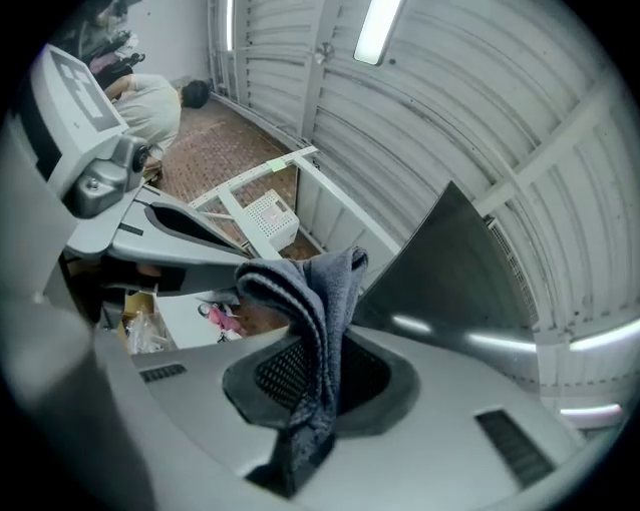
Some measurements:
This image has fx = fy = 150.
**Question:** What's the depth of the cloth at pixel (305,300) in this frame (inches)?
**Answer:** 3.5

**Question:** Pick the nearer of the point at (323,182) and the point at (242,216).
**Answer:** point at (242,216)

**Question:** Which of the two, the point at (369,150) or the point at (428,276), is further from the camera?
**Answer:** point at (369,150)

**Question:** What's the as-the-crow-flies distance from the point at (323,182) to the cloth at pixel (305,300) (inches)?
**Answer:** 28.3

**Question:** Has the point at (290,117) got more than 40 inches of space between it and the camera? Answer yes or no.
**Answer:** Yes

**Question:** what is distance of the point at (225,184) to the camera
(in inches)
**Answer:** 23.4

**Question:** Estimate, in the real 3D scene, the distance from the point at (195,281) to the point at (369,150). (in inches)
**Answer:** 72.7

